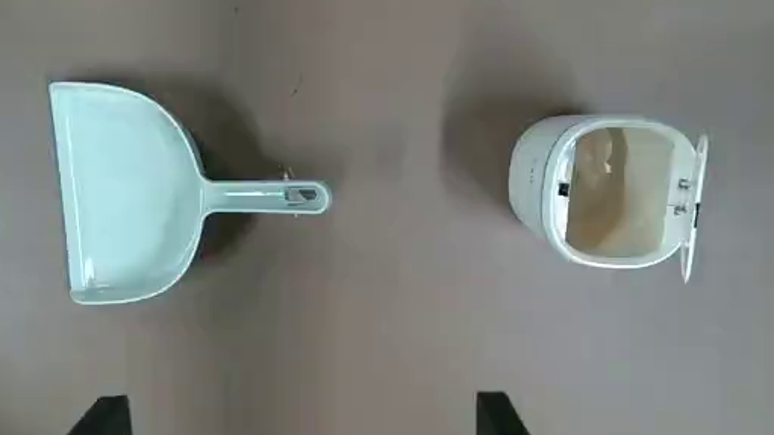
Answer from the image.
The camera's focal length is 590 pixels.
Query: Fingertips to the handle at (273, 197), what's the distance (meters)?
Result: 0.420 meters
